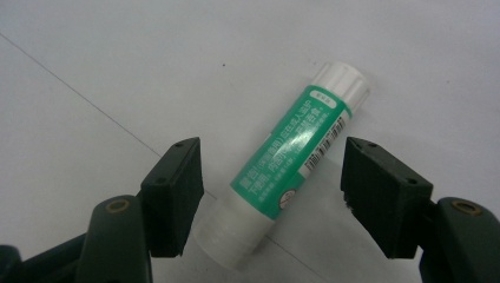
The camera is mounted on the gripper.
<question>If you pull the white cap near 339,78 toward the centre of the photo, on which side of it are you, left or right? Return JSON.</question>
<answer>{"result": "left"}</answer>
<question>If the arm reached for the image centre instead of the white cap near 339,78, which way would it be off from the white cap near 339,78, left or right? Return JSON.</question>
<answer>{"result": "left"}</answer>
